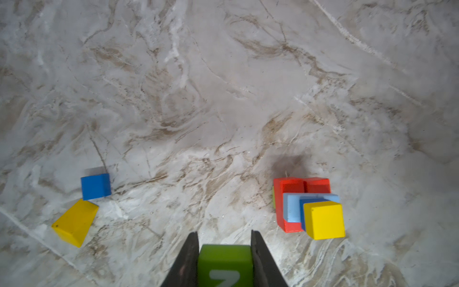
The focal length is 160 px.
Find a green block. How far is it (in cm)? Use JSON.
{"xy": [225, 265], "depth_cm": 7.3}
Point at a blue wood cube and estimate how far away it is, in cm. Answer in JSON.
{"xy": [96, 188], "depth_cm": 22.2}
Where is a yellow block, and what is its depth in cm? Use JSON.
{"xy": [70, 226], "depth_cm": 20.8}
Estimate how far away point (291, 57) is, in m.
0.263
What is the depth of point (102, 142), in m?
0.242
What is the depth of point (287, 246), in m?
0.240
